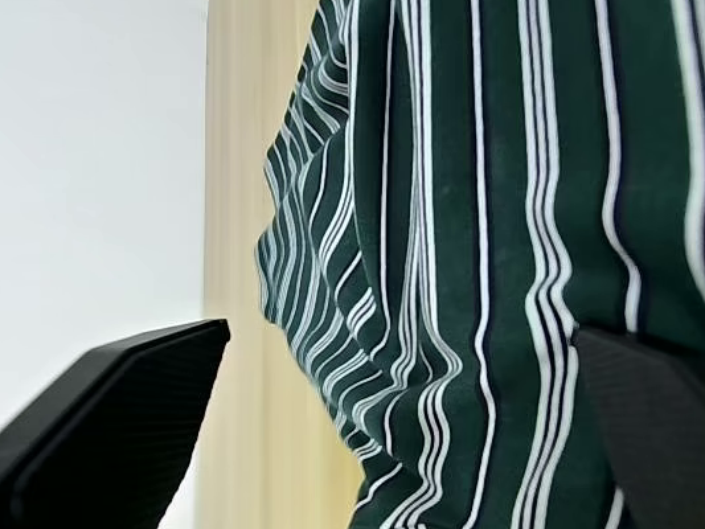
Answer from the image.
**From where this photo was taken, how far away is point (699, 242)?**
7.3 centimetres

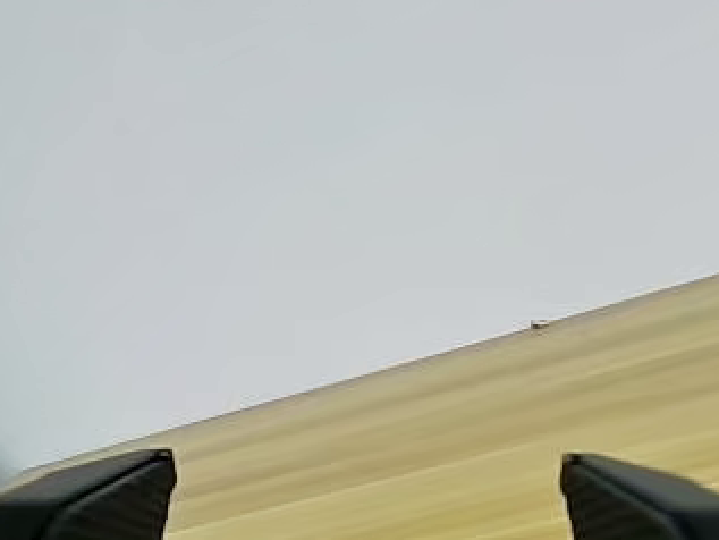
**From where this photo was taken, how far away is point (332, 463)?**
51.9 centimetres

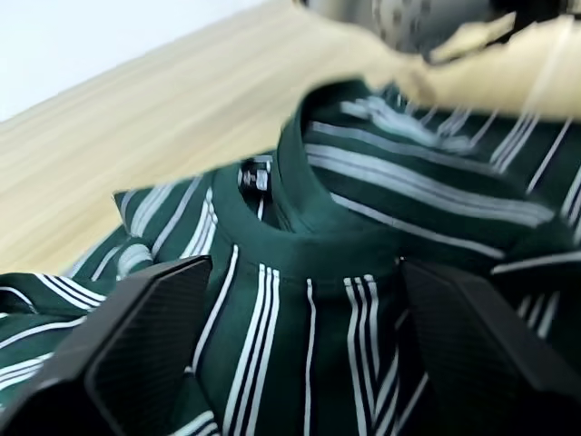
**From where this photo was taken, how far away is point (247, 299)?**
12.6 centimetres

